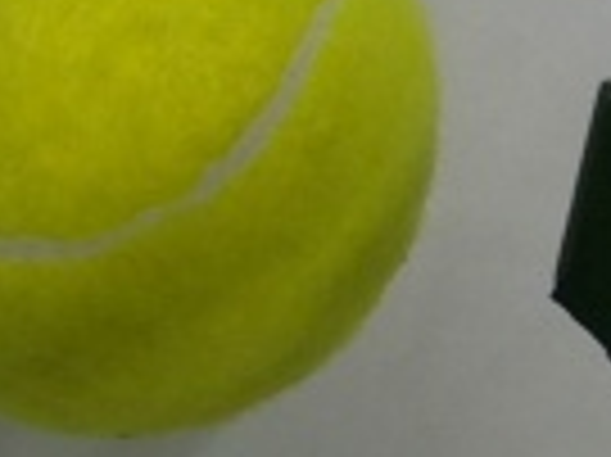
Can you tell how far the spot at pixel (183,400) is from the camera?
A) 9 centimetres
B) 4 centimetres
A) 9 centimetres
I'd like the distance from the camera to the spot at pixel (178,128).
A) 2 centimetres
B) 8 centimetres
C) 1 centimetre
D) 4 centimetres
B) 8 centimetres
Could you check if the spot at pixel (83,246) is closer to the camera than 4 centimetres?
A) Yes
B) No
B) No
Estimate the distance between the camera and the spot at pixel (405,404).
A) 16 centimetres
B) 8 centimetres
A) 16 centimetres
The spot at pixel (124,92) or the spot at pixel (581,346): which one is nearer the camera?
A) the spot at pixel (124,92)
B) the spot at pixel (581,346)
A) the spot at pixel (124,92)
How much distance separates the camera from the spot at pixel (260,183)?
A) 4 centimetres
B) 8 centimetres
B) 8 centimetres
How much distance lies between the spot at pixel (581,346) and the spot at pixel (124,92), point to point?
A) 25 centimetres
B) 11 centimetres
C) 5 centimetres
B) 11 centimetres
